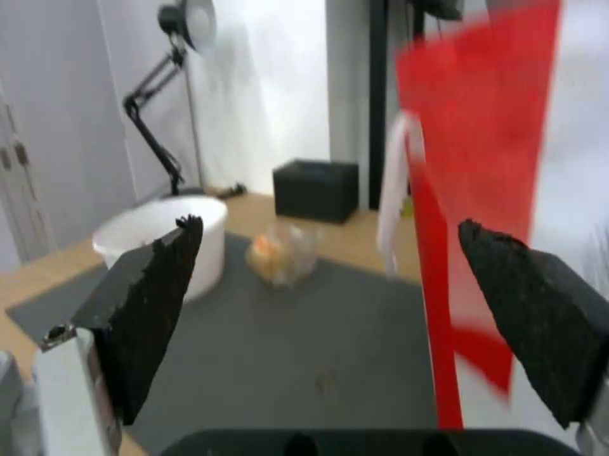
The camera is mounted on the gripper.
bowl position in the image:
x=160, y=216
direct distance the point at x=49, y=242–the point at x=114, y=113:
44.6 cm
